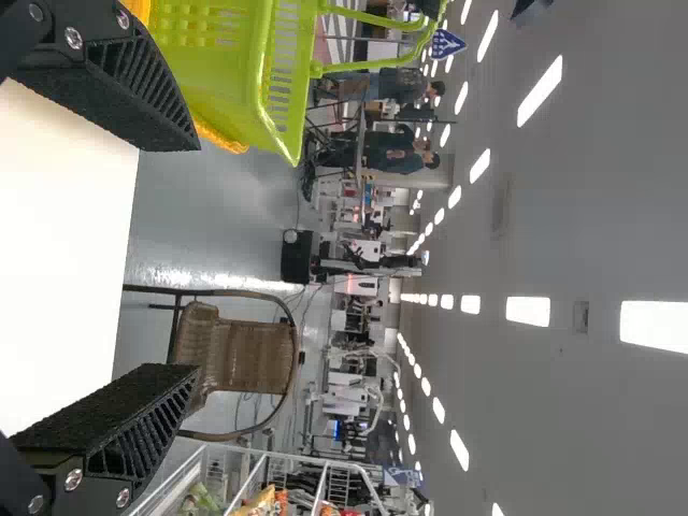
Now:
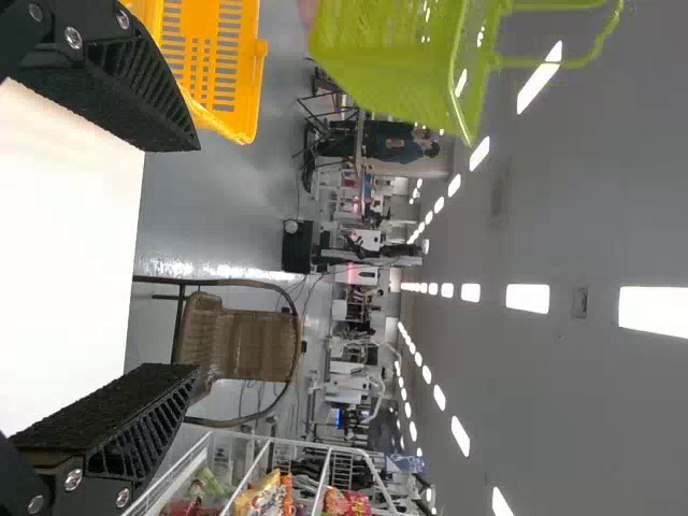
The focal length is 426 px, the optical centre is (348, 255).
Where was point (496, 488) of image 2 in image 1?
[495, 504]
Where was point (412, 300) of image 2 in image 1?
[411, 311]
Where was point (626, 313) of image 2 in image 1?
[627, 328]
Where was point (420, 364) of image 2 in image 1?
[420, 376]
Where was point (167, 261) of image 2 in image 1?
[164, 270]
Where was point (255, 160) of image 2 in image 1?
[255, 169]
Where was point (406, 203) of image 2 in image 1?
[407, 214]
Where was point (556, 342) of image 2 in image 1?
[556, 356]
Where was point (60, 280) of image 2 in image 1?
[44, 291]
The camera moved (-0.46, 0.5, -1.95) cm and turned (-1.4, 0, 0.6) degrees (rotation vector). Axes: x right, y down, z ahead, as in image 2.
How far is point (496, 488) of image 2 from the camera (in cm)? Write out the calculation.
In image 1: (495, 504)
Lens distortion: small
Without the rotation = (495, 504) rotated by (1.4, 0, -0.6) degrees = (495, 489)
Shift in x = 495 - 496 = -1 px, too small to triangulate
Depth by eye ≈ 498.1 cm
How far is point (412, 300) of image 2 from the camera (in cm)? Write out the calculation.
In image 1: (411, 311)
Lens distortion: small
Without the rotation = (411, 311) rotated by (1.4, 0, -0.6) degrees = (411, 300)
Shift in x = 411 - 412 = -1 px, too small to triangulate
Depth by eye ≈ 896.7 cm
